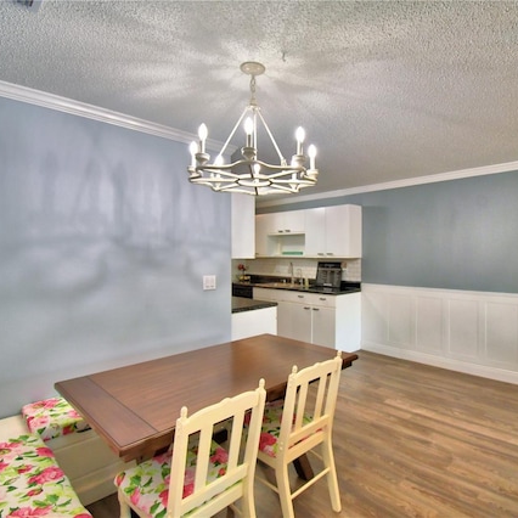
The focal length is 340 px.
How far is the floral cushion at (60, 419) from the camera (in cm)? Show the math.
Endpoints: (21, 410), (90, 428)
True span ≈ 39.7 cm
Apparent span = √((90 − 21)² + (428 − 410)²) = 71 px
Depth = focal length × true span / apparent span = 340 × 39.7 / 71 = 190.1 cm
